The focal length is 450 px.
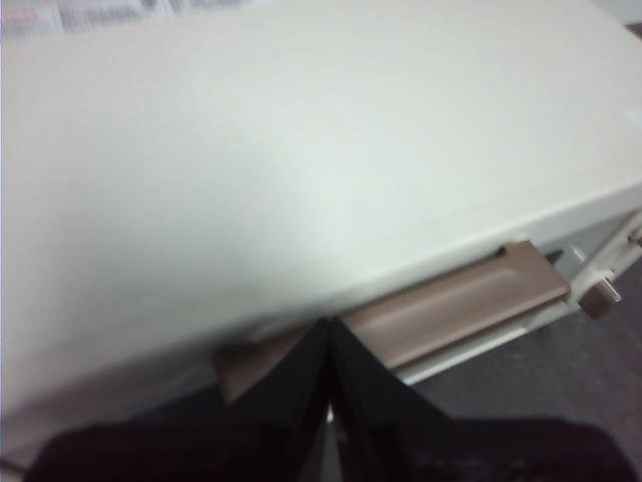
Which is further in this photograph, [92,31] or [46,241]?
[92,31]

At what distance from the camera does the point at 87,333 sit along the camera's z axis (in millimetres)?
145

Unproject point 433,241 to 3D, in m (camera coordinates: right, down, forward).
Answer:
(0.040, 0.000, 0.175)

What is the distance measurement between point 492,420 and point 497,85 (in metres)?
0.216

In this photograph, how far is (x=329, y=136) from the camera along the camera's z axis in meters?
0.206

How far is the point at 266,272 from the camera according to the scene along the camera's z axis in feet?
0.531

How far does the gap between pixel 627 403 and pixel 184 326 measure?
1.174 feet

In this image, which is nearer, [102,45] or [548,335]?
[102,45]

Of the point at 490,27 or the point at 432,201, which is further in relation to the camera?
the point at 490,27

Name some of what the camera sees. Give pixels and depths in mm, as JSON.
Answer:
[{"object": "beige handle", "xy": [451, 312], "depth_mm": 170}]

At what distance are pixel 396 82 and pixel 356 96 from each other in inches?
0.97

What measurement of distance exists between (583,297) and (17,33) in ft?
1.246

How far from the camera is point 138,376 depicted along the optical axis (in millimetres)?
150

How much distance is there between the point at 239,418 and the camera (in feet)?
0.260

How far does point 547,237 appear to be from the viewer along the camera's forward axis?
210mm

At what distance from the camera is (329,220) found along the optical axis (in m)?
0.177

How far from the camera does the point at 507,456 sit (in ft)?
0.170

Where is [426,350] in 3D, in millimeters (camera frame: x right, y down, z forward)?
(35, 39, 160)
